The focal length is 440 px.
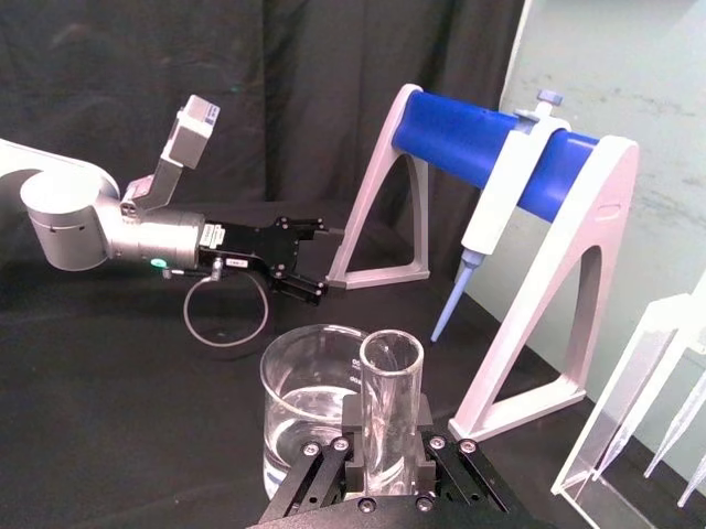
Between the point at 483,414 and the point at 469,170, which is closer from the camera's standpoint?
the point at 483,414

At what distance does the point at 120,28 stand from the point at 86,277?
0.40 m

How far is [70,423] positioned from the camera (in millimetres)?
364

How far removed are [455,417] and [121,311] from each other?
1.273 ft

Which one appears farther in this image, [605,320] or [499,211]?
[605,320]

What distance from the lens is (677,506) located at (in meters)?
0.36

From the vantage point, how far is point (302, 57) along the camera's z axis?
787 millimetres

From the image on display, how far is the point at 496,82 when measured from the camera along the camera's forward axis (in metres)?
0.89

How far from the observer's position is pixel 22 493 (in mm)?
311

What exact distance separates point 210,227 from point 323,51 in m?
0.51

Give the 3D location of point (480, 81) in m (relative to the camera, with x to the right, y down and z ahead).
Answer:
(0.264, -0.381, 0.891)

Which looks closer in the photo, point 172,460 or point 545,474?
point 172,460

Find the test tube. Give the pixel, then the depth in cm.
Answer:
(388, 402), 12.2 cm

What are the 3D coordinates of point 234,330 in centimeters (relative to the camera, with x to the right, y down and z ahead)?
(-13.6, 7.5, 50.0)

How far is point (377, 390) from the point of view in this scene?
12.1 cm

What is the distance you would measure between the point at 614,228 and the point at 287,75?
645 mm

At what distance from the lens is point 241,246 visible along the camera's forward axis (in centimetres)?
43.3

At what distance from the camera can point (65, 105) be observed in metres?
0.70
